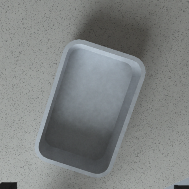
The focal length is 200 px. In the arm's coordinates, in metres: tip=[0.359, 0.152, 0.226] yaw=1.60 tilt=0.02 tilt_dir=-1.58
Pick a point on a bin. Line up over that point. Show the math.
Bin: at (89, 108)
Going straight down, the gripper lands at: (86, 111)
Gap right in the image ~ 0.003 m
Gap up in the image ~ 0.006 m
Image right, in the arm's axes = (cos(yaw), sin(yaw)) = (cos(1.60), sin(1.60)) = (-0.029, 1.000)
Image up, in the arm's axes = (-sin(yaw), cos(yaw)) = (-1.000, -0.029)
Move = gap right * image right + gap up * image up = 0.003 * (-0.029, 1.000) + 0.006 * (-1.000, -0.029) = (-0.006, 0.003) m
New position = tip + move = (0.359, 0.152) + (-0.006, 0.003) = (0.353, 0.155) m
Distance to move = sqrt((-0.006)**2 + 0.003**2) = 0.007 m
Lined up already (within 0.02 m)? 0.007 < 0.02, so yes
